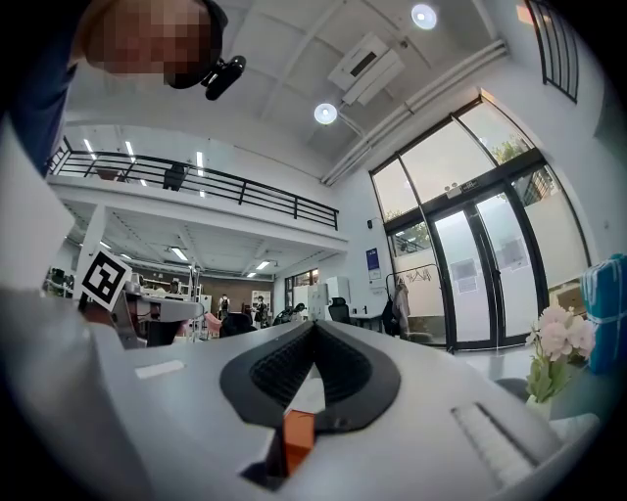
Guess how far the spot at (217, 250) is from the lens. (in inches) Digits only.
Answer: 145.3
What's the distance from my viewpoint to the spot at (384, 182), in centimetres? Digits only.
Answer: 324.2
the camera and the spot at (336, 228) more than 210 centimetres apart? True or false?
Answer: True
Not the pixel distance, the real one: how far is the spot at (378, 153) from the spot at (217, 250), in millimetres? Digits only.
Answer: 4953
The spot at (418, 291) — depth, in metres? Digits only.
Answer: 2.266
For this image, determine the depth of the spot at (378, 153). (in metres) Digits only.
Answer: 3.067
